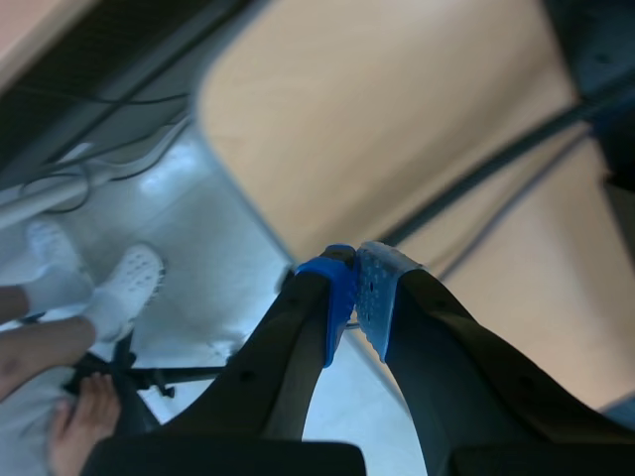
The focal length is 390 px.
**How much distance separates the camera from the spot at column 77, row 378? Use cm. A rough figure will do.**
69 centimeters

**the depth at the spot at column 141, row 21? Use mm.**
363 millimeters

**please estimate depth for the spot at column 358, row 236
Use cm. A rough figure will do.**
31 centimeters

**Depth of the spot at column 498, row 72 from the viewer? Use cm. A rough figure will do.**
27 centimeters

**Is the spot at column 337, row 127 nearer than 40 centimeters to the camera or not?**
Yes

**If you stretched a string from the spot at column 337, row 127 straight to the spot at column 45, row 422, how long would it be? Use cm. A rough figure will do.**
66 centimeters

